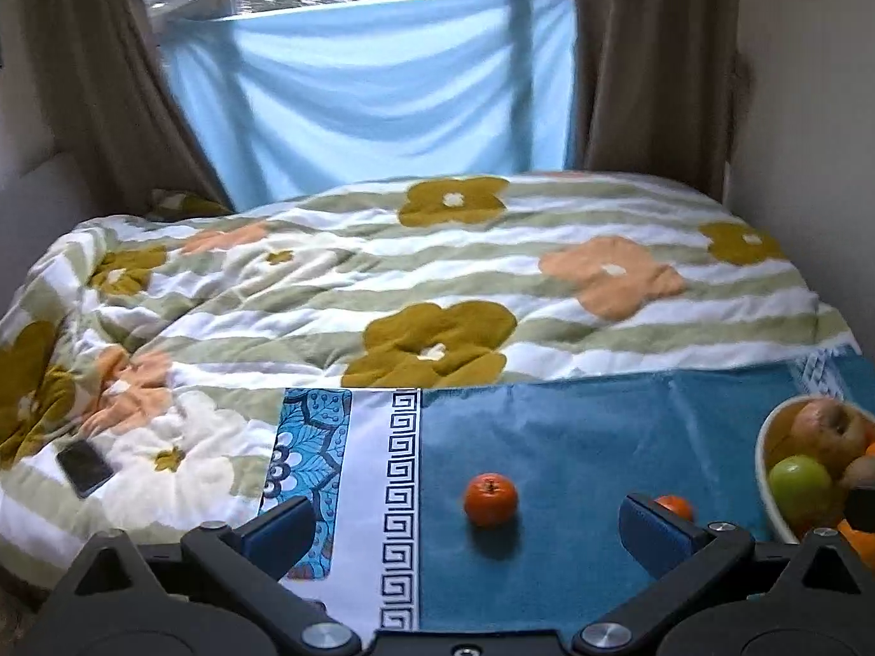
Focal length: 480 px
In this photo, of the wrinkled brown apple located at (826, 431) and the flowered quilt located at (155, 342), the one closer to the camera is the wrinkled brown apple.
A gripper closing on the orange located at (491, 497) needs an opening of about 0.038 meters.
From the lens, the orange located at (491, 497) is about 0.325 meters away.
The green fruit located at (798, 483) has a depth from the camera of 0.283 meters.
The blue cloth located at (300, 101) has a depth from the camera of 1.259 meters.
